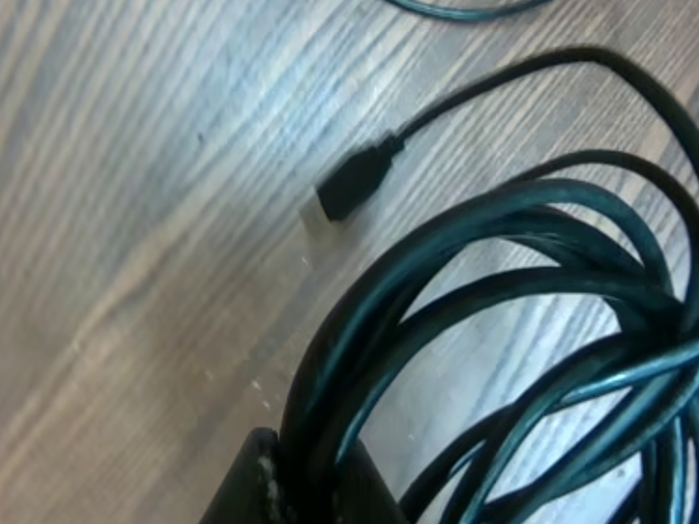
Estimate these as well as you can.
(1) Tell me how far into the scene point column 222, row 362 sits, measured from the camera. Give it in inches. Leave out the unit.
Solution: 11.4
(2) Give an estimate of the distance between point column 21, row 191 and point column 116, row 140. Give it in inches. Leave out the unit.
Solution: 2.0
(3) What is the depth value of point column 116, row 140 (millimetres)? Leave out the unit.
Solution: 274
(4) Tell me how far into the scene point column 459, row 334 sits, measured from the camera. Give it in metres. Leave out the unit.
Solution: 0.296
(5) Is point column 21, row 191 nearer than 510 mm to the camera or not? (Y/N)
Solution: Y.
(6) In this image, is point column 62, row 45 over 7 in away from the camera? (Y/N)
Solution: Y.
